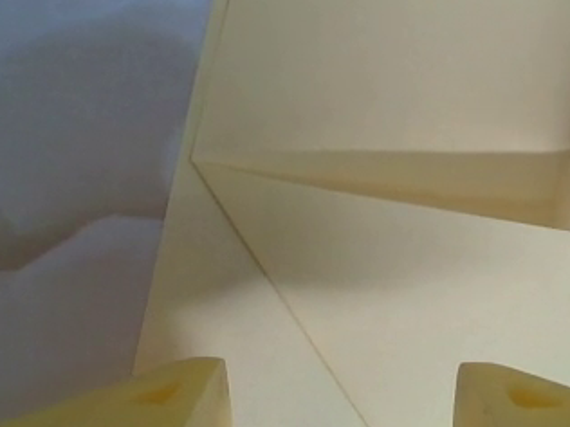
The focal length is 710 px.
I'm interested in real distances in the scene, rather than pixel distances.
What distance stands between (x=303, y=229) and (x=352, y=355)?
28 mm

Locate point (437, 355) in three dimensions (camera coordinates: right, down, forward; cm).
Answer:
(2.9, 2.7, 13.6)

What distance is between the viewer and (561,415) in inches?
2.96

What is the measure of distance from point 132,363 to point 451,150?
0.061 meters

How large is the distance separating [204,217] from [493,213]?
0.060 m

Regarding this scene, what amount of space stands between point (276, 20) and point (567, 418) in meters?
0.058

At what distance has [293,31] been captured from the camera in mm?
94

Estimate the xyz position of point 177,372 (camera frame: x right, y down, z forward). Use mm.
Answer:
(-13, 19, 89)

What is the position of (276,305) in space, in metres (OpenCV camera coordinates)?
(-0.001, 0.014, 0.109)

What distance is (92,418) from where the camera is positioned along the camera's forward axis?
7.8 centimetres

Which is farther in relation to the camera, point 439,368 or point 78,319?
point 439,368

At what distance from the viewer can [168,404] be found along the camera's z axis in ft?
0.268

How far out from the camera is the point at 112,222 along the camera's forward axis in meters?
0.089

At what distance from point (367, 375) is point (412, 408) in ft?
0.055

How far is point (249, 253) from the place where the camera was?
0.338ft

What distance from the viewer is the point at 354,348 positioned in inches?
4.82

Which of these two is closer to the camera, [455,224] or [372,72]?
[372,72]

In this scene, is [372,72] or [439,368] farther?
[439,368]

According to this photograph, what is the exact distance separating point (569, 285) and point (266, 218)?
0.279ft

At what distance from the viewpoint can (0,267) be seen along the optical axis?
0.276 ft

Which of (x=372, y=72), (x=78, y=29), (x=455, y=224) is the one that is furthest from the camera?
(x=455, y=224)

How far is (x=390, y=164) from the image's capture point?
4.41 inches

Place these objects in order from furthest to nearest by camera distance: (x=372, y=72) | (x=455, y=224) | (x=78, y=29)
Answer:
(x=455, y=224) → (x=372, y=72) → (x=78, y=29)
